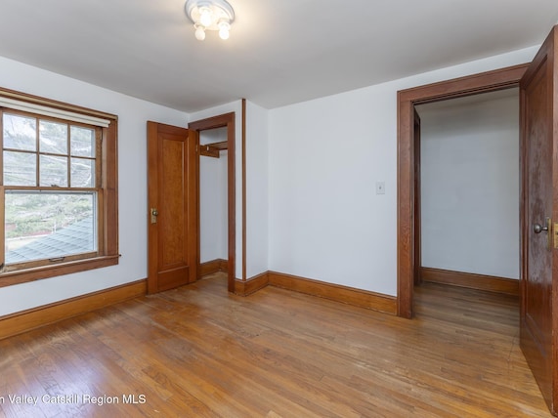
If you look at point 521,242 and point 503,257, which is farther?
point 503,257

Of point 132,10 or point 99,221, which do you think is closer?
point 132,10

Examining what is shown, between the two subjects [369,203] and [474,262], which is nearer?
[369,203]

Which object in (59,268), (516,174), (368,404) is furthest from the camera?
(516,174)

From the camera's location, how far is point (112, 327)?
91.1 inches

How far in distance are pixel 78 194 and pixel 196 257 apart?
62.0 inches

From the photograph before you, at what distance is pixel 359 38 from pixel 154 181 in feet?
8.49

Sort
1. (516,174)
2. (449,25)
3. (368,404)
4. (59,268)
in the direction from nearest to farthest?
(368,404)
(449,25)
(59,268)
(516,174)

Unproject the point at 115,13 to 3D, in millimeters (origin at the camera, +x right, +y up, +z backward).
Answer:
(-1024, 1226, -1620)

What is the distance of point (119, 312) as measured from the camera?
8.64 feet

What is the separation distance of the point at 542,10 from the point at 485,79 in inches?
22.0

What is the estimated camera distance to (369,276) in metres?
2.79

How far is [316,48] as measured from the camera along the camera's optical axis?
203cm

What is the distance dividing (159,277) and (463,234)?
390 centimetres

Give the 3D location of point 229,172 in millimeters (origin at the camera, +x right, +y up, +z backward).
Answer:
(-616, 449, -3193)

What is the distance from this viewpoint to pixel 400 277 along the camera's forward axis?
2537 millimetres

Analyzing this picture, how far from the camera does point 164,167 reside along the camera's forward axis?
10.7ft

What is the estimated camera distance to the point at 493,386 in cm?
161

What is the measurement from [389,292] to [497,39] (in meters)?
2.27

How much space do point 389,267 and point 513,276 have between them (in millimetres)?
1712

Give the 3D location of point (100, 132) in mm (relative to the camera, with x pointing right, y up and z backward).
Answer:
(-1953, 836, -2819)

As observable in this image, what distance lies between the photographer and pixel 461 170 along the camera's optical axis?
3388 millimetres

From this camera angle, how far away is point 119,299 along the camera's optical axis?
9.46 feet
